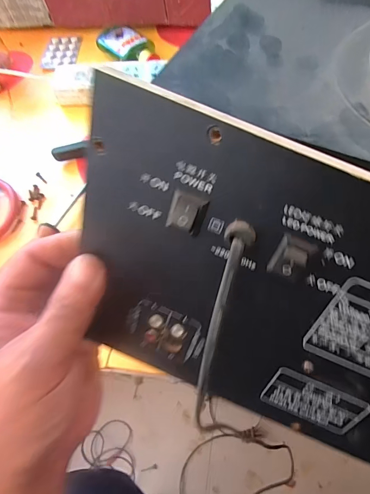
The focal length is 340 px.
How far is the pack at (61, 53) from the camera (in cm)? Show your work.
Edges: (42, 53), (78, 53)
Real size ≈ 5.8 cm
Apparent size = 78 - 42 = 36 px
Distance = focal length * real size / apparent size = 340 * 5.8 / 36 = 54.8 cm
